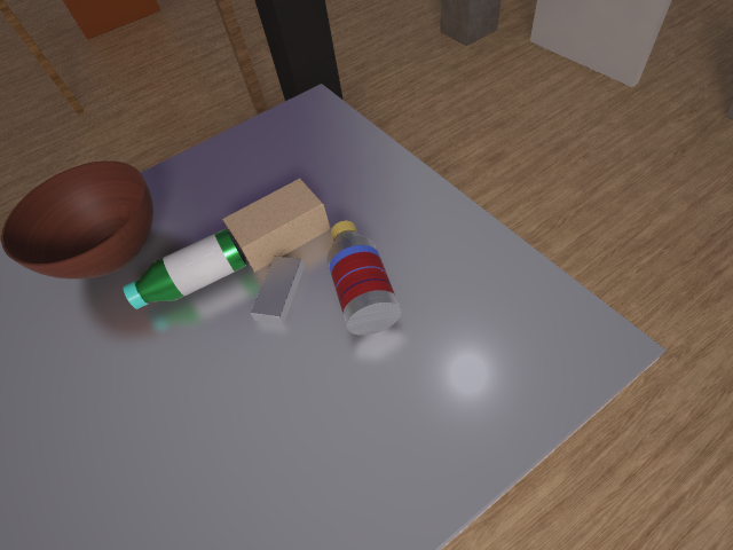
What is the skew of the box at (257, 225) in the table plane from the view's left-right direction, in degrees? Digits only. 33
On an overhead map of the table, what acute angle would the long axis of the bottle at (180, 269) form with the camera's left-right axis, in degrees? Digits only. 29
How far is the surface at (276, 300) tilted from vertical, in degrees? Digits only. 90
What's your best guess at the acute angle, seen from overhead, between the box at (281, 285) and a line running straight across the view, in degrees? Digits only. 78
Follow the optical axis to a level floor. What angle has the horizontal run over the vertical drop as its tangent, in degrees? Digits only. 36
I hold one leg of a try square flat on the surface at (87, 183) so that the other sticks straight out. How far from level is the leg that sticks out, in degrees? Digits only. 18
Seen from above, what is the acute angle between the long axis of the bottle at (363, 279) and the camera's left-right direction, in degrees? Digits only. 74
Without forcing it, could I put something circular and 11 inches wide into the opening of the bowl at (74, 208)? No.
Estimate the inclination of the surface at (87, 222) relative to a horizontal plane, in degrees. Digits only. 47
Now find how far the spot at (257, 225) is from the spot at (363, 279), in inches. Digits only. 6
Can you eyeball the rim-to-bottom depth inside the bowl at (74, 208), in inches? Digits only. 3
